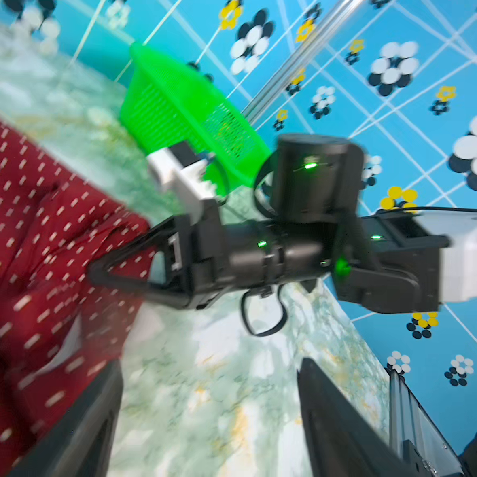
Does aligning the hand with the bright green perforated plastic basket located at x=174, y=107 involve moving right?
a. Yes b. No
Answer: b
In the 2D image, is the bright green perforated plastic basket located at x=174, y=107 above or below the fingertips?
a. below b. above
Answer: b
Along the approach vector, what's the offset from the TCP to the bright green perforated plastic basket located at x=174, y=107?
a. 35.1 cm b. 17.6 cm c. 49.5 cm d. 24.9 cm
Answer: a
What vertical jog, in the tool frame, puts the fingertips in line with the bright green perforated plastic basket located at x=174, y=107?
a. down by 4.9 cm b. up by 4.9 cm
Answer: b
